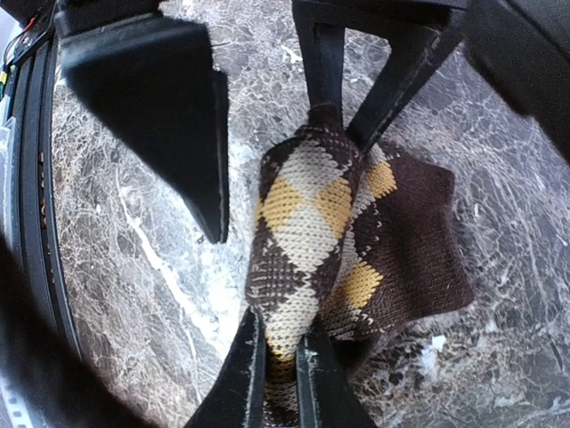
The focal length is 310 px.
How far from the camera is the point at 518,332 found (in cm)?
9.6

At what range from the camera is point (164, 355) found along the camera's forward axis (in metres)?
0.129

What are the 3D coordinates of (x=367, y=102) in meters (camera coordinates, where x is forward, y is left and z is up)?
(0.095, -0.031, 0.037)

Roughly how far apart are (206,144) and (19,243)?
0.217 m

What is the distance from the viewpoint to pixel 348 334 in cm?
9.4

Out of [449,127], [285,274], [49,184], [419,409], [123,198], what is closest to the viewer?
[285,274]

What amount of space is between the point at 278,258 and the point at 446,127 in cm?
10.5

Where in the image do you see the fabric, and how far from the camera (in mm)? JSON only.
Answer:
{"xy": [307, 224], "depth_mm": 77}

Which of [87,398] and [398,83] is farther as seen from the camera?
[87,398]

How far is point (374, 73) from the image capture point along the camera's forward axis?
13.7cm

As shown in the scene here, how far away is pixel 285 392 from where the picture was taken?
6.8 centimetres

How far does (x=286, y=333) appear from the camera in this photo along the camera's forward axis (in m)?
0.069

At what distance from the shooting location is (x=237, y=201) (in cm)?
13.8

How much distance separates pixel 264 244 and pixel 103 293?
118 millimetres

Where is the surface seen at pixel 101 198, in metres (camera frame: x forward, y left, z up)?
(0.159, 0.102, 0.010)

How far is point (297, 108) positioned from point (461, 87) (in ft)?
0.280

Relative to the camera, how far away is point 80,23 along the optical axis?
0.037 m

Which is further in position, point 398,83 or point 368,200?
point 368,200
